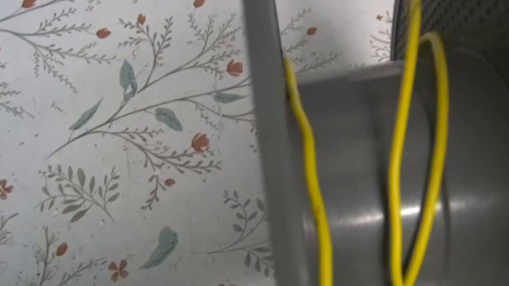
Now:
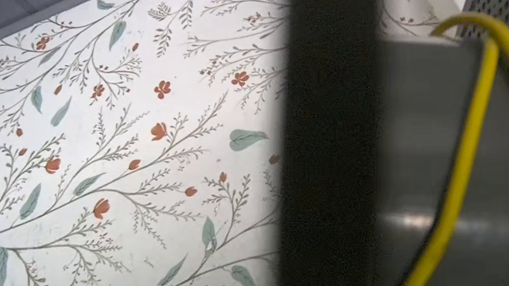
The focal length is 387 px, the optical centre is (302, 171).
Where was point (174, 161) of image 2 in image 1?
[80, 0]
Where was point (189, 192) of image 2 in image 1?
[102, 34]
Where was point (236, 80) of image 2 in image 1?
out of view
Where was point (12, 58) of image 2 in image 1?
out of view
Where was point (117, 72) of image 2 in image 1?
out of view
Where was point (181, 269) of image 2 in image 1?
[97, 113]
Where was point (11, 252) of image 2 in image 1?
out of view
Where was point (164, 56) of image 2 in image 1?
out of view
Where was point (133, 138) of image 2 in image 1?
out of view
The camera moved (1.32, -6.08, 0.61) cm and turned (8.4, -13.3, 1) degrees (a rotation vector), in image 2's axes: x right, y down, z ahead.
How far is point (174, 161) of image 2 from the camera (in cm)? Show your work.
Match in image 1: (80, 0)
Lens distortion: small, but non-square pixels can throw off triangulation
Depth by eye ≈ 31.3 cm
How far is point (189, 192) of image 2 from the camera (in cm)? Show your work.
Match in image 1: (102, 34)
Lens distortion: small, but non-square pixels can throw off triangulation
Depth by eye ≈ 29.9 cm
